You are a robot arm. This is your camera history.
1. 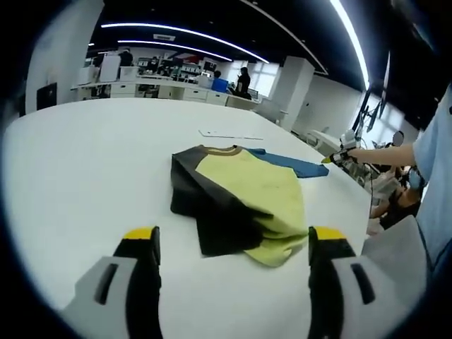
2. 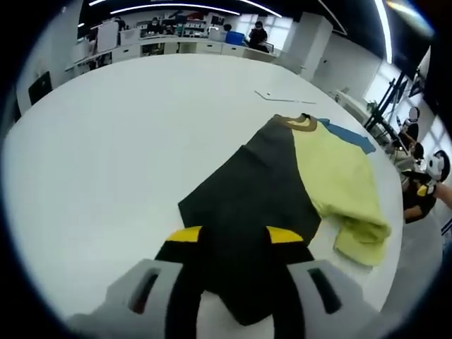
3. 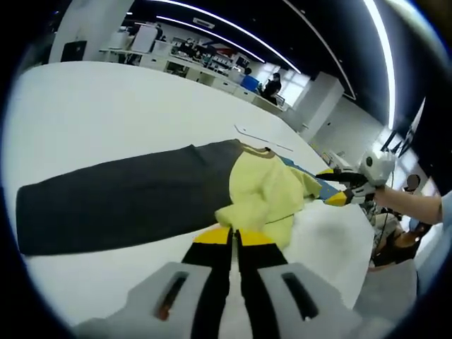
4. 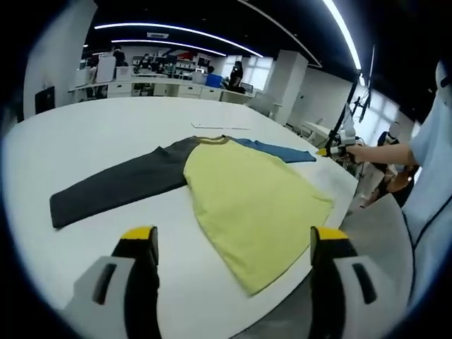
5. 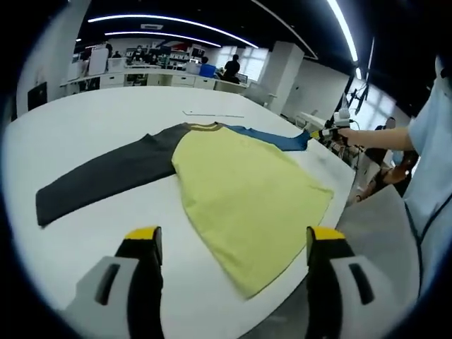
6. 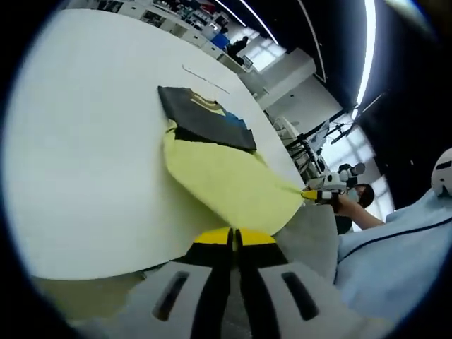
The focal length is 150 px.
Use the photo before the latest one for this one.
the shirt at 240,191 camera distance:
10.7 inches.
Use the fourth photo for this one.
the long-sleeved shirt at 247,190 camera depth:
12.9 inches.
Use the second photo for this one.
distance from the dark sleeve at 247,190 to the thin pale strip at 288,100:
14.2 inches.
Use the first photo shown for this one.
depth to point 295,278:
6.3 inches.
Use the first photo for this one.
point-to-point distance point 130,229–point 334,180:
27.1 inches.
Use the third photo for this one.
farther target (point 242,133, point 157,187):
Point 242,133.
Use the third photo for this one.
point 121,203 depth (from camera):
5.1 inches.
